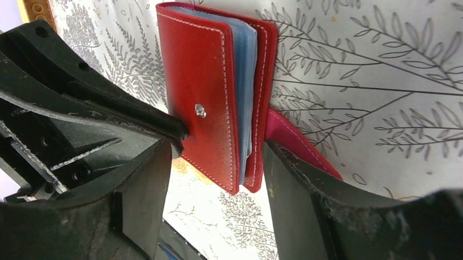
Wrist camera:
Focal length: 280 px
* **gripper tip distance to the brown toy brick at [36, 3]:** 0.40 metres
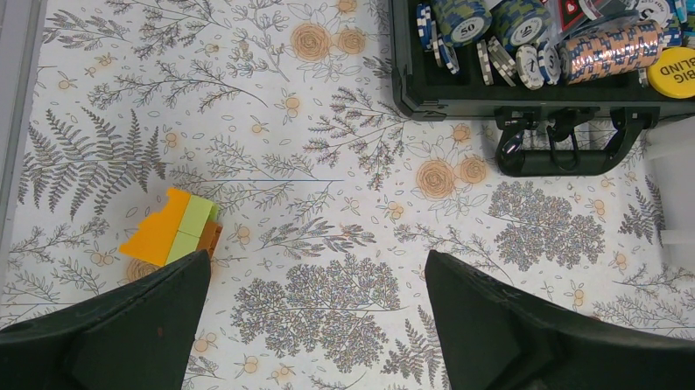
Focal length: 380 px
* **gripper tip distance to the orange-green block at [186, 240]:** 0.19 metres
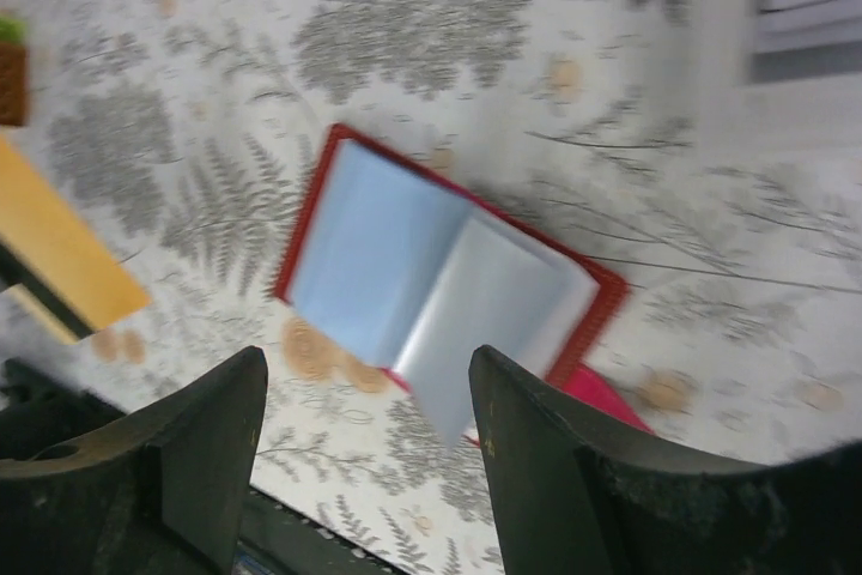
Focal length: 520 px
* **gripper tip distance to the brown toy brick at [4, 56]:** 0.41 metres
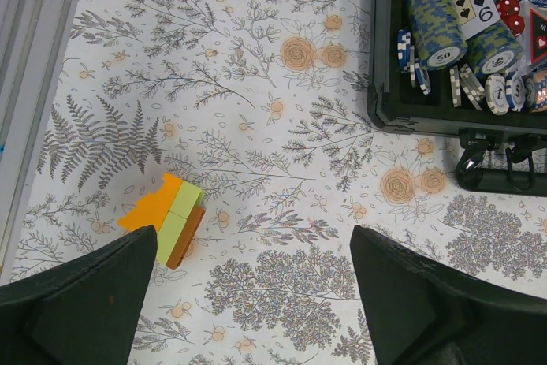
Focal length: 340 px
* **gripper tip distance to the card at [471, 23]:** 0.31 metres
